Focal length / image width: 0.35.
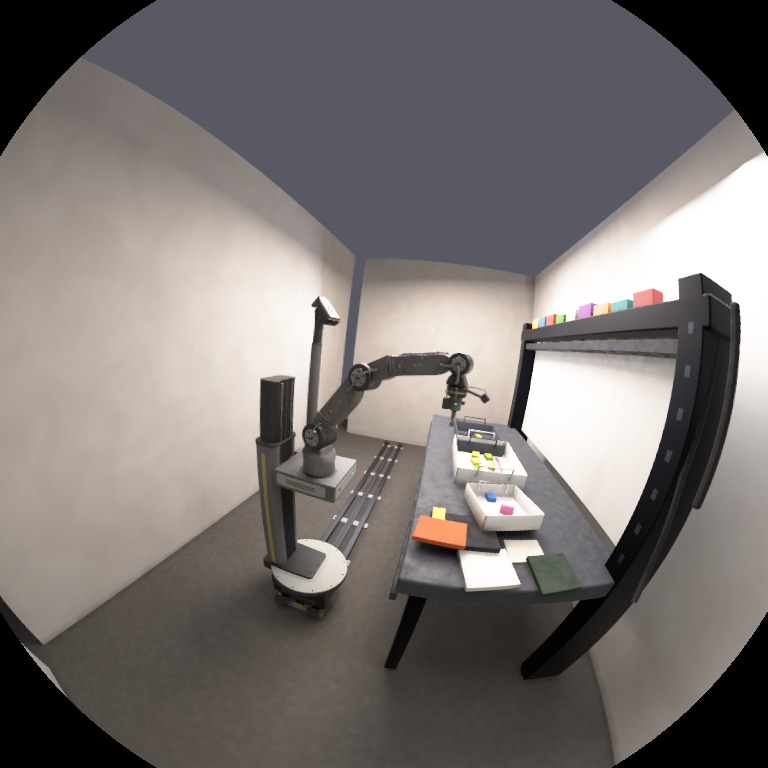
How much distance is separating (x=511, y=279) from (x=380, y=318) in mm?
2027

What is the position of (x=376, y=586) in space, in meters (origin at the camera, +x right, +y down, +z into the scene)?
(-0.048, 1.283, 1.368)

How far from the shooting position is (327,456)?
1.070 meters

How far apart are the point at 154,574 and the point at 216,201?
94.82 inches

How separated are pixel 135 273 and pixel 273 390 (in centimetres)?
100.2

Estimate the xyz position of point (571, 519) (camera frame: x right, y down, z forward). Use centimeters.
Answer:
(86.5, 62.5, 91.9)

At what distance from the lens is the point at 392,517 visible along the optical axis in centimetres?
216.2

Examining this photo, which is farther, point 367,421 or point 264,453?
point 367,421

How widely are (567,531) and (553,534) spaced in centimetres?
8.5

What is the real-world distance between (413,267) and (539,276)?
182.3 centimetres

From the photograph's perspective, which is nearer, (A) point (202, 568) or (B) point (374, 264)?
(A) point (202, 568)

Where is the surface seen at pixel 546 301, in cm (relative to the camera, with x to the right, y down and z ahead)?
(201.6, -102.3, 280.9)

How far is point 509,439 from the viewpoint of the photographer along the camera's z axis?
2061 millimetres

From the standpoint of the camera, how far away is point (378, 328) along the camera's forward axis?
3.901 meters

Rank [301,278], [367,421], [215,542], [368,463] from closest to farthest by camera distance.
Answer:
[215,542], [301,278], [368,463], [367,421]

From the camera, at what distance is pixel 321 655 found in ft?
2.673

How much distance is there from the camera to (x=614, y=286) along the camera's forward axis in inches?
53.04

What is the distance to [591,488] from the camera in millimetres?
1003

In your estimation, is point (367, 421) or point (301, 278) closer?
point (301, 278)

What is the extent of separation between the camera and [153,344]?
1072 mm

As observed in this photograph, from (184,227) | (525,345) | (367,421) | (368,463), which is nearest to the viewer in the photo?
(184,227)

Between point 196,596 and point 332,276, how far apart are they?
3440mm

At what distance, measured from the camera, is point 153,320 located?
1.043 metres
